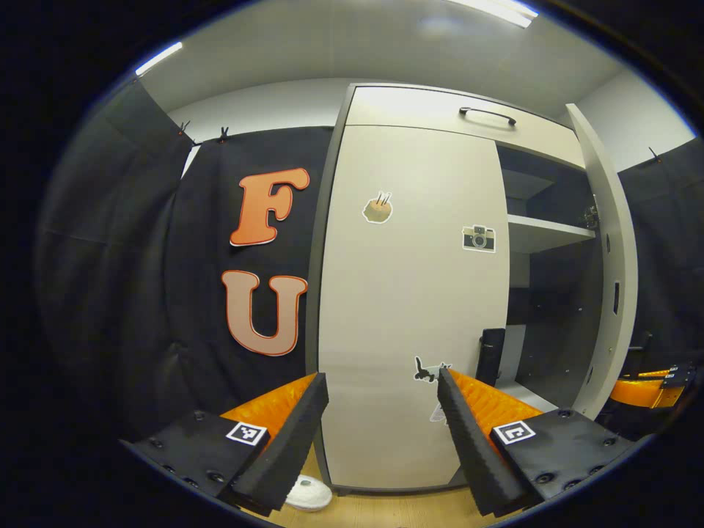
[request] Determine whether the shoe cabinet at (425, 110) is located at a distance greater than 10 cm from the camera. True or false?
[reply] true
[request] whats closer to the camera point (206, 199) or the pale shelf at (546, 234)
[reply] the pale shelf at (546, 234)
[request] Of the two, point (457, 280) and point (516, 246), which one is farther back?
[reply] point (516, 246)
